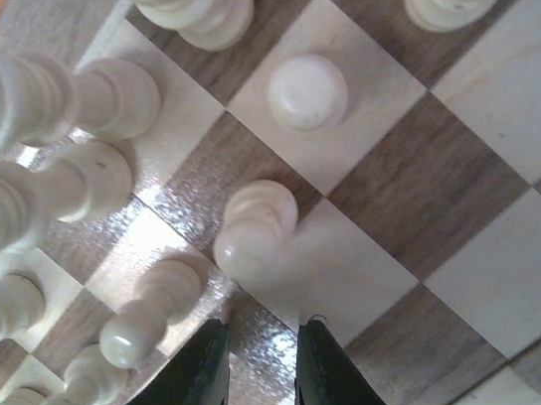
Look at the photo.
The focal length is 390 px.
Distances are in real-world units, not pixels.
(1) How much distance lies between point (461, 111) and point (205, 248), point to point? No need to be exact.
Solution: 6cm.
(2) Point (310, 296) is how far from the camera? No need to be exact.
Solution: 9cm.
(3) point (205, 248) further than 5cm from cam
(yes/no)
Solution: Yes.
